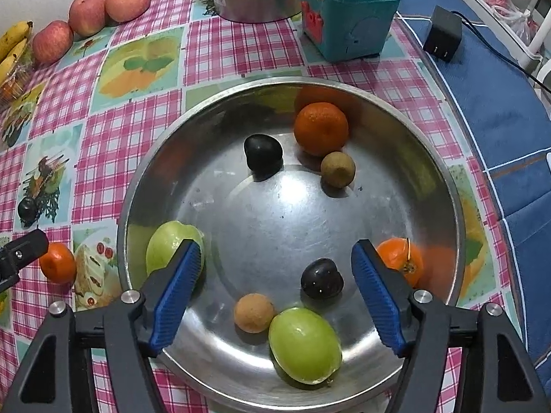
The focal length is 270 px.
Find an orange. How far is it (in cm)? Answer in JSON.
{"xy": [319, 124], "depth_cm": 17.9}
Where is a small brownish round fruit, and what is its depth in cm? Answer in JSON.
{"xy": [254, 312], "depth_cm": 14.6}
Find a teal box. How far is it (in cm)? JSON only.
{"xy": [346, 14], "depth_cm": 18.7}
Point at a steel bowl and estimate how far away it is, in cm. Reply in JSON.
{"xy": [264, 229], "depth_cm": 18.8}
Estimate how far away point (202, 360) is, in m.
0.138
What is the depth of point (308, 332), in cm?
12.9
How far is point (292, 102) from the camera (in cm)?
20.4
